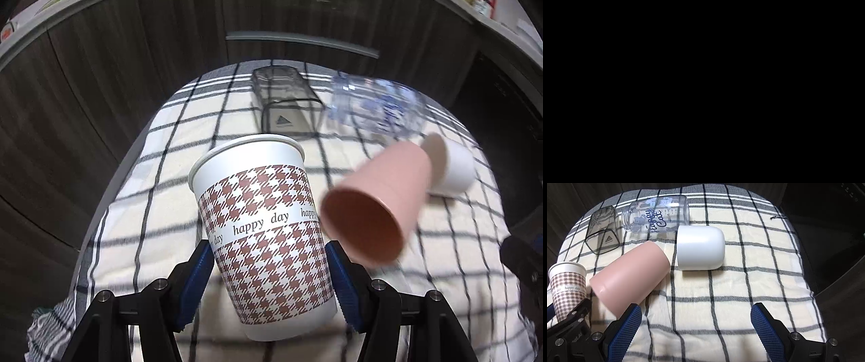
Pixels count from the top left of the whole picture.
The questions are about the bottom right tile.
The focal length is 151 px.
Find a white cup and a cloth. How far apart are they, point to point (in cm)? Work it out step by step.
White cup: at (700, 247), depth ~ 19.2 cm
Cloth: at (718, 316), depth ~ 19.8 cm
Gap across the image ~ 9.6 cm
Depth gap = 19.8 - 19.2 = 0.6 cm
Distance = sqrt(gap across the image**2 + depth gap**2) = sqrt(9.6**2 + 0.6**2) = 9.6 cm
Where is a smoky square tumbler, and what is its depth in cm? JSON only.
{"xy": [602, 230], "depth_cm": 22.7}
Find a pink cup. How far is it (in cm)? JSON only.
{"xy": [632, 274], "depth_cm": 17.2}
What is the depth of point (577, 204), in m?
0.745
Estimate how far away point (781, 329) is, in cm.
7.4
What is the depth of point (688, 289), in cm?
22.2
